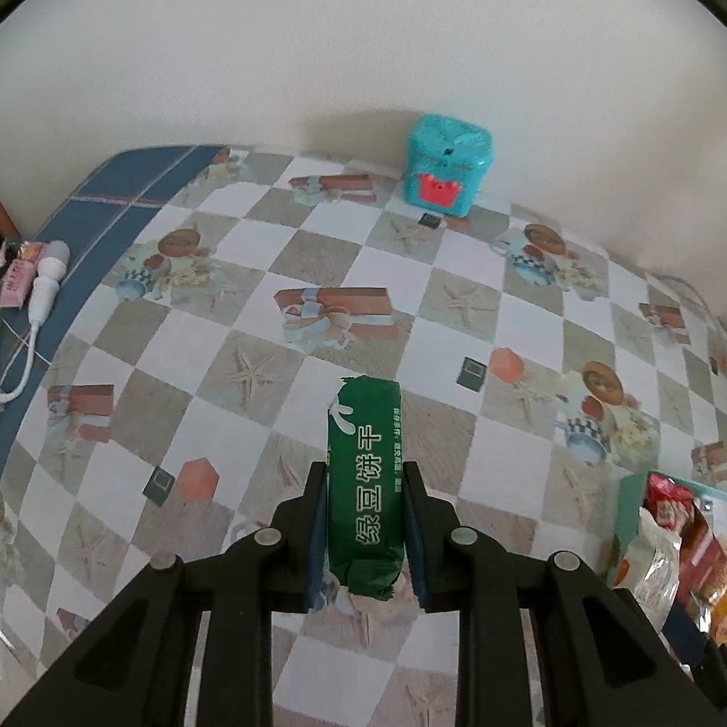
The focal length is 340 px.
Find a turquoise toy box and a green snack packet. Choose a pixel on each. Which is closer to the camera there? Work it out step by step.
Turquoise toy box: at (450, 152), depth ≈ 25.1 cm
Green snack packet: at (366, 553), depth ≈ 9.7 cm
Comparison: 9.7 < 25.1
Answer: green snack packet
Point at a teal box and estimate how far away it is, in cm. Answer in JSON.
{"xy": [633, 485], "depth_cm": 19.7}
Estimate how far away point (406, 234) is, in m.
0.306
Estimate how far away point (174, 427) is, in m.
0.222
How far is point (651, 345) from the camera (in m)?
0.274
